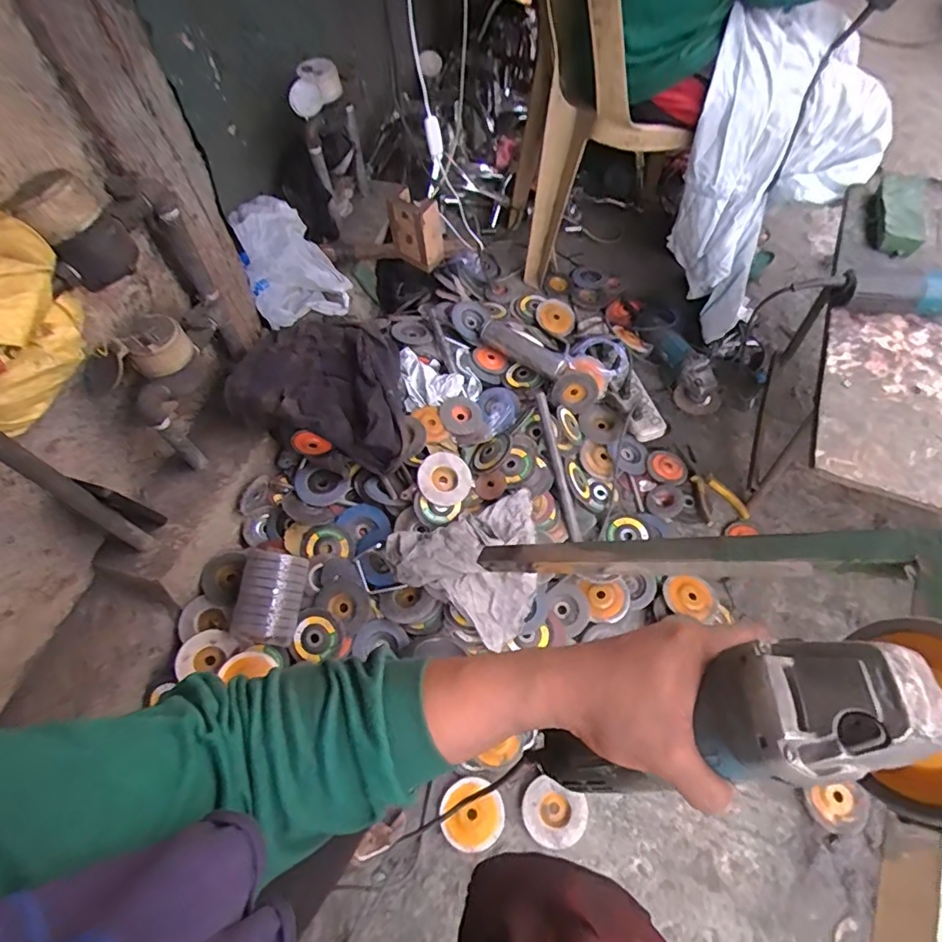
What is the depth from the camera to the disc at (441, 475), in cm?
98.1
